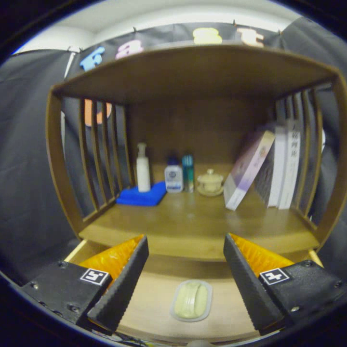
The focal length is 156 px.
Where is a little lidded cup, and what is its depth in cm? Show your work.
Pixel: (210, 182)
Edge pixels: (196, 181), (222, 183)
Size in pixels = √((222 − 196)² + (183 − 181)²) = 26 px
Actual size ≈ 8.3 cm
Distance = focal length × actual size / size in pixels = 156 × 8.3 / 26 = 49.8 cm
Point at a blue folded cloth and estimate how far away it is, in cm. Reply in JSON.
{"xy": [142, 196], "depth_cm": 45.5}
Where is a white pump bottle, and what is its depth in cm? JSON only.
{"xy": [142, 169], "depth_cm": 51.9}
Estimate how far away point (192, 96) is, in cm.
44.0
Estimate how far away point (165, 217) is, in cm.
37.7
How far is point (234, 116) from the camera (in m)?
0.47
